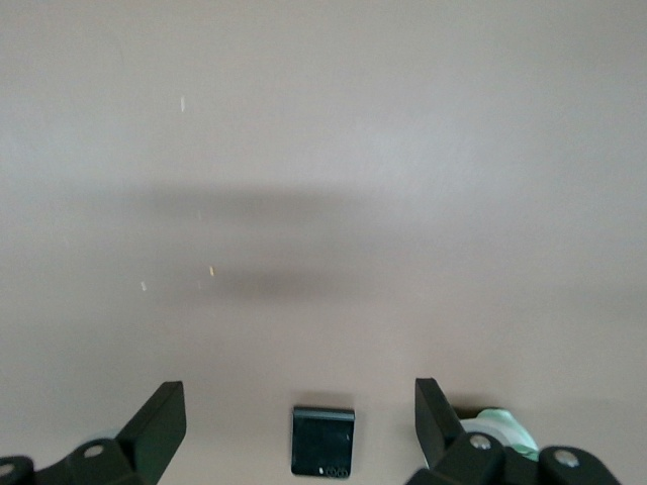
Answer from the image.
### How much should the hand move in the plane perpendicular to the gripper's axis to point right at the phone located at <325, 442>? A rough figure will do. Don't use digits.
One centimetre right / twenty centimetres down.

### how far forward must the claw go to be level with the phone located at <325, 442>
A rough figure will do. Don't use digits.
Twenty-six centimetres.

